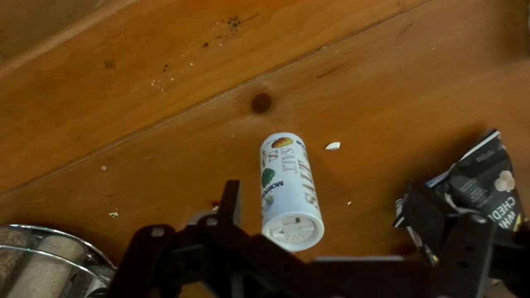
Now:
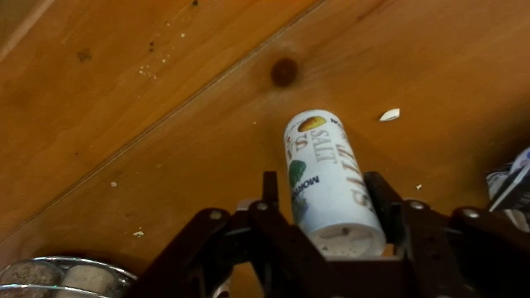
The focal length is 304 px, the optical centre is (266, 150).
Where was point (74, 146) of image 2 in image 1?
[79, 132]
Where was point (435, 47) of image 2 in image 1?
[368, 104]
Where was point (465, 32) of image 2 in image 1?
[387, 97]
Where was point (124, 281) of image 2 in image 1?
[90, 256]
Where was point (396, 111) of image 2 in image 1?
[338, 143]
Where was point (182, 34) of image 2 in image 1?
[191, 64]
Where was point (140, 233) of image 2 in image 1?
[115, 214]
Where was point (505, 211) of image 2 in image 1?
[407, 227]
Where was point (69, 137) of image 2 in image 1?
[76, 123]
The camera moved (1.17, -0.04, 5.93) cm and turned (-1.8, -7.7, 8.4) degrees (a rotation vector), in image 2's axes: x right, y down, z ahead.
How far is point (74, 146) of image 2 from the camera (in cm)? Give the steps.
In image 1: (79, 132)
Lens distortion: small
Corrected for the turn = (79, 132) rotated by (1.8, 7.7, -8.4) degrees = (130, 147)
Shift in x = 130 - 74 = 56 px
Pixels from centre = 130 - 266 = -136 px
Depth = (focal length * move right - pixels from centre * move ahead) / shift = (304 * 1.17 - (-136) * 5.93) / 56 = (355.68 - (-806.48)) / 56 = 1162.16 / 56 = 20.8 cm
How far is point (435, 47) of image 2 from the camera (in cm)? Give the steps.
In image 1: (368, 104)
Lens distortion: small
Corrected for the turn = (368, 104) rotated by (1.8, 7.7, -8.4) degrees = (407, 73)
Shift in x = 407 - 435 = -28 px
Pixels from centre = 407 - 266 = 141 px
Depth = (focal length * move right - pixels from centre * move ahead) / shift = (304 * 1.17 - 141 * 5.93) / (-28) = (355.68 - 836.13) / (-28) = -480.45 / (-28) = 17.2 cm
